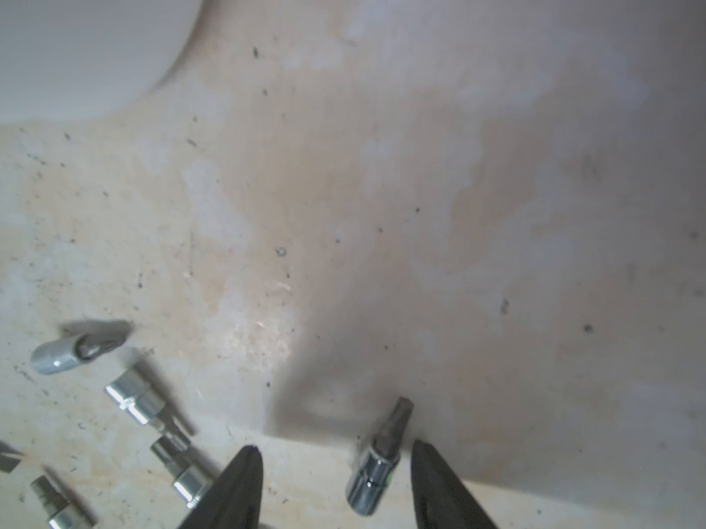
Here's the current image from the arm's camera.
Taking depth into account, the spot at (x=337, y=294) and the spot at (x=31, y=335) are 119 mm apart.
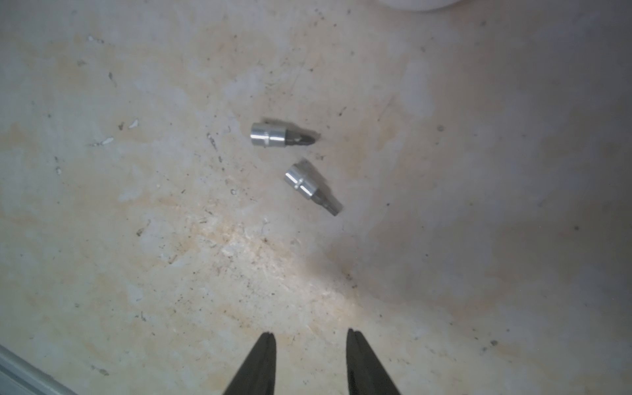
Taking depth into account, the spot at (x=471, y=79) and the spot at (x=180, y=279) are 195 mm apart.
